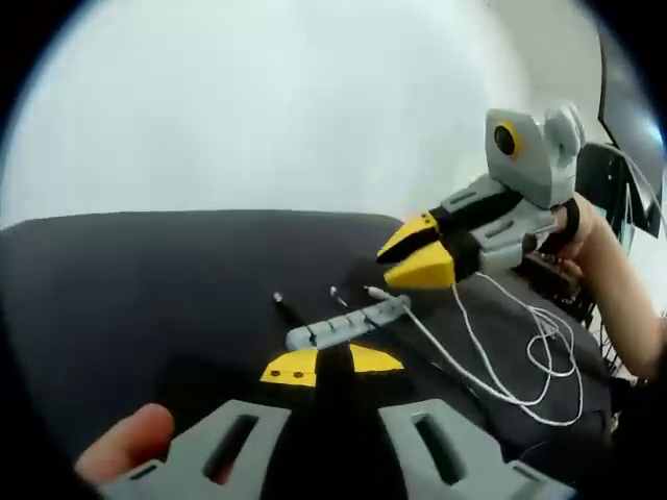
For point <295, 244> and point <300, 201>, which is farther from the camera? point <300, 201>
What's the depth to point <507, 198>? around 126 mm
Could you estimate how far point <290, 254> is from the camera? around 268 mm
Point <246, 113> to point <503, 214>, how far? around 405 mm
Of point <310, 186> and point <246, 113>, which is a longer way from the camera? point <310, 186>
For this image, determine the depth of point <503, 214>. around 126 mm
